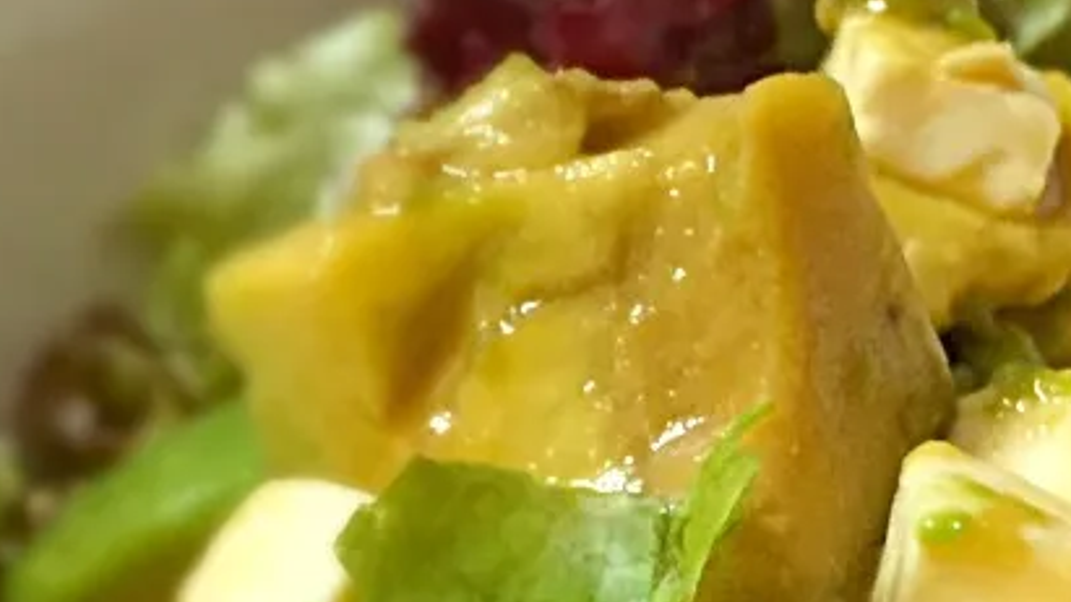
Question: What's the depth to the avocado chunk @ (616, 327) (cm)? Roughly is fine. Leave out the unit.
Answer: 16

